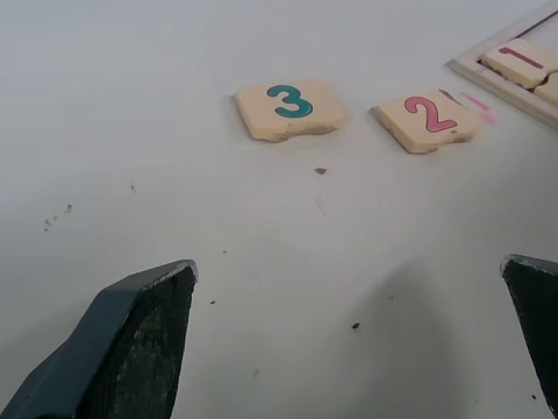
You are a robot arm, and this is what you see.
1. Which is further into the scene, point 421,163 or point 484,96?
The more distant is point 484,96.
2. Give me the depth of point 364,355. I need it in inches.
4.4 inches.
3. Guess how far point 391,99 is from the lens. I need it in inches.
Its depth is about 7.3 inches.
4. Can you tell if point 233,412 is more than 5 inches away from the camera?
No
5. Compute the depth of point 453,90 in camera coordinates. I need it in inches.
That's 7.6 inches.
